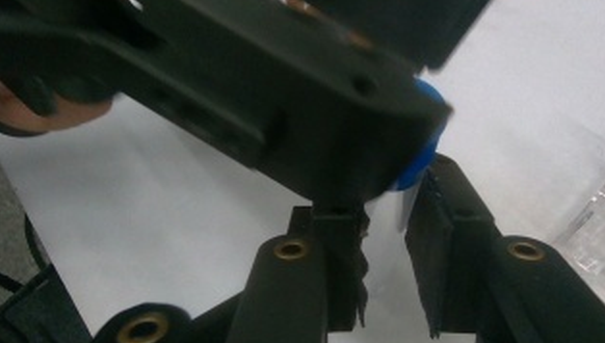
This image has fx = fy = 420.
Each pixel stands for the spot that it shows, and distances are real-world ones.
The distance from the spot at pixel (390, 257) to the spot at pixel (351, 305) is 5 inches.
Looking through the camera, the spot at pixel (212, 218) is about 9 inches away.
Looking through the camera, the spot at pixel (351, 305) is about 4 inches away.
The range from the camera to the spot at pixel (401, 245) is 9 inches.
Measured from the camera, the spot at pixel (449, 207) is 4 inches away.
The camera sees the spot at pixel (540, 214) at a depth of 9 inches.
